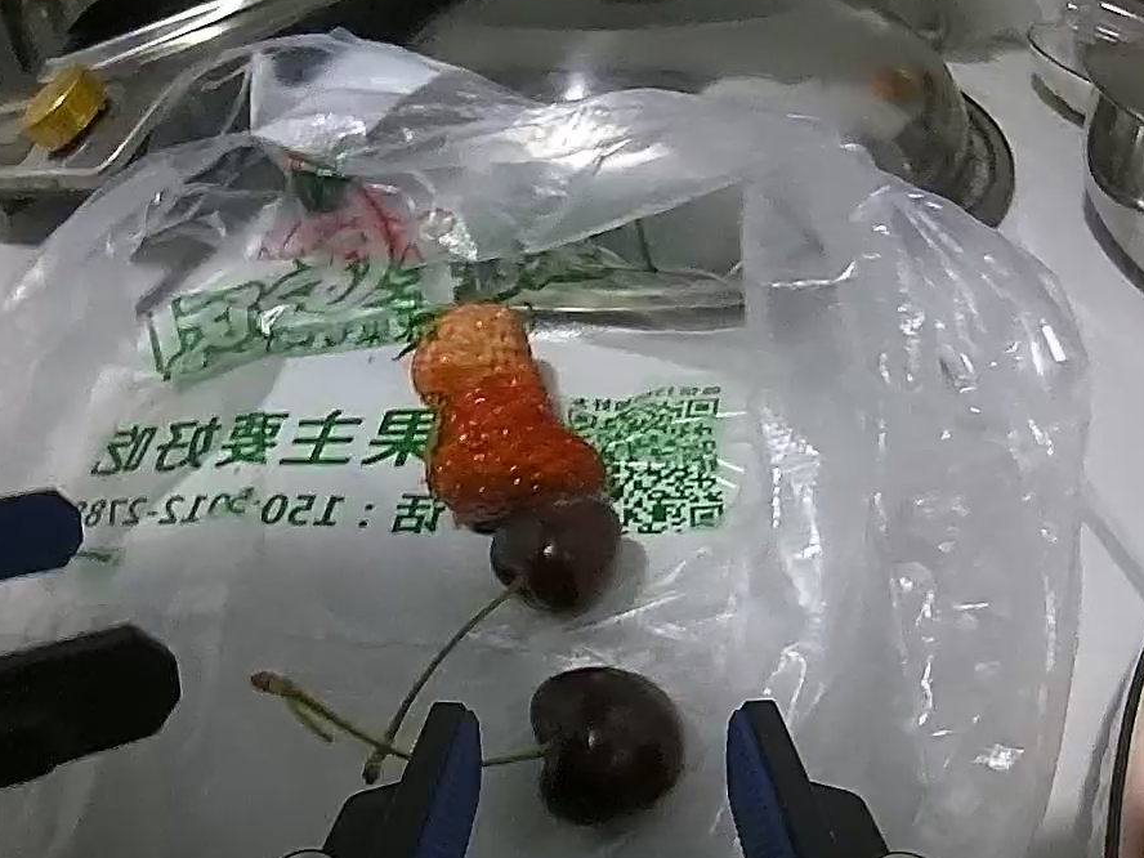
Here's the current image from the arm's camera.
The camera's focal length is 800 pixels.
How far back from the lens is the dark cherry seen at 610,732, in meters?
0.134 meters
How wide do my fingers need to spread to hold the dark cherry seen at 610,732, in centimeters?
2.4 centimeters
